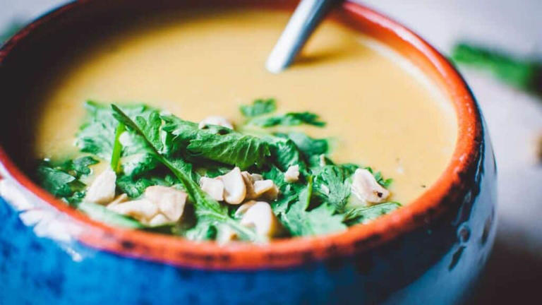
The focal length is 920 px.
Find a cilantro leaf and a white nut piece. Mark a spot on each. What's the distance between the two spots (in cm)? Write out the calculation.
Cilantro leaf: at (183, 176), depth ≈ 21.4 cm
White nut piece: at (136, 209), depth ≈ 20.6 cm
Offset across the image ≈ 1.2 cm
Depth offset = 21.4 - 20.6 = 0.8 cm
Straight-line distance = √(offset across the image² + depth offset²) = √(1.2² + 0.8²) = 1.4 cm
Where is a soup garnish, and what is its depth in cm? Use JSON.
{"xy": [214, 175], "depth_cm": 22.2}
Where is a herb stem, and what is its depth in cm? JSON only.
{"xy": [117, 148], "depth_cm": 22.3}
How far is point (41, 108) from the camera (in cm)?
25.2
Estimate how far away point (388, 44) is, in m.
0.290
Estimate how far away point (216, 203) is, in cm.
20.9
